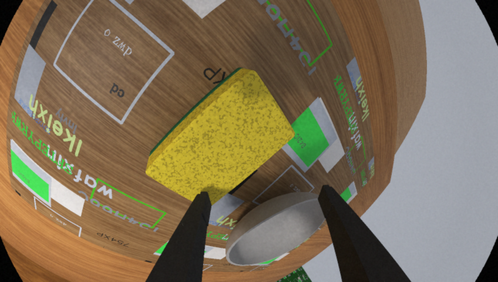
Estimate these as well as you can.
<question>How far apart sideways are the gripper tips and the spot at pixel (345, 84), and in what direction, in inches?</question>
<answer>Looks like 3.4 in to the right.</answer>
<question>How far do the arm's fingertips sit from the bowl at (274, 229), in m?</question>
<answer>About 0.147 m straight-line.</answer>
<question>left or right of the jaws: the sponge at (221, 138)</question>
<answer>left</answer>
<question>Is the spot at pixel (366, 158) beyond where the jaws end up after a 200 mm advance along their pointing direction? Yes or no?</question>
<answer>No.</answer>
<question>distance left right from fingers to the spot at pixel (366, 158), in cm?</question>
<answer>From here, 19.7 cm to the right.</answer>
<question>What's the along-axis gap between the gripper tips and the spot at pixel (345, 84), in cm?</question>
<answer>About 7.8 cm, forward only.</answer>
